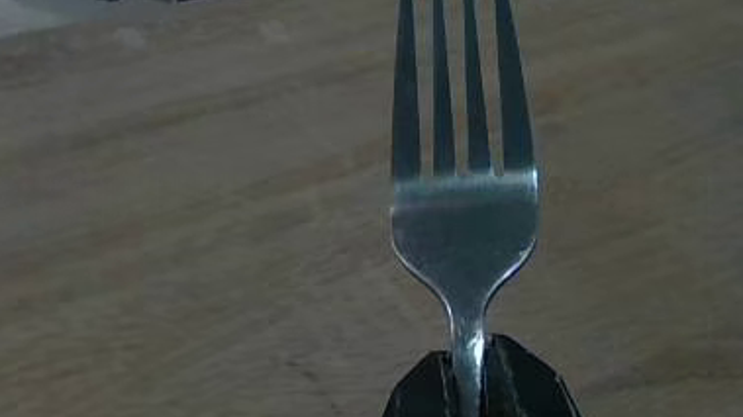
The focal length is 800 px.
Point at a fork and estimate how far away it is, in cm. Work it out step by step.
Position in the image: (461, 222)
Endpoints: (394, 242), (531, 245)
Apparent size = sqrt((531 - 394)^2 + (245 - 242)^2) = 137 px
Real size ≈ 2.1 cm
Distance = focal length * real size / apparent size = 800 * 2.1 / 137 = 12.3 cm
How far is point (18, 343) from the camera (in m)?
0.286
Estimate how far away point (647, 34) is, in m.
0.496
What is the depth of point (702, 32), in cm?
50.1
